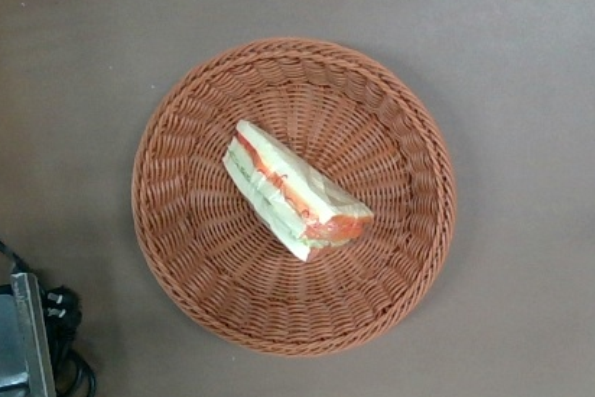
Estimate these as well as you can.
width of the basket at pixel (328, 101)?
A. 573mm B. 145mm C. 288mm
C
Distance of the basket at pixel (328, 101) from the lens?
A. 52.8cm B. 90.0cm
A
